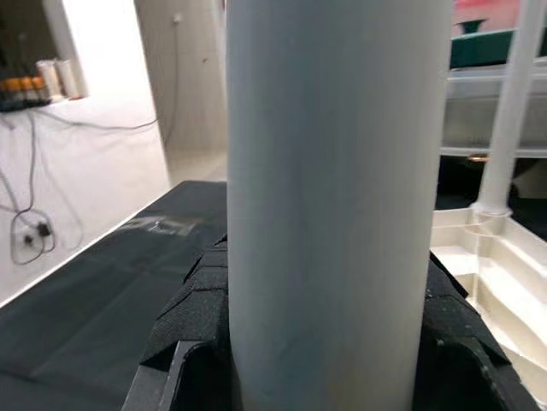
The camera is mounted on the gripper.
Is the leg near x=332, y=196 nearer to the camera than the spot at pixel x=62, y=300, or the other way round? the leg near x=332, y=196
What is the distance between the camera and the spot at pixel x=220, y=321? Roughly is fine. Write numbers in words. six centimetres
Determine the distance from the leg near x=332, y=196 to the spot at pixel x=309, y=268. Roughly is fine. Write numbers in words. one centimetre
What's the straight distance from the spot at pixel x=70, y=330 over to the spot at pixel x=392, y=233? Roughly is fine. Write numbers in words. fifty-two centimetres
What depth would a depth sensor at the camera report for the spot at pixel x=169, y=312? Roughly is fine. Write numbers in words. six centimetres
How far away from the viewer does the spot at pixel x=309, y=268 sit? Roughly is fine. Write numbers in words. five centimetres
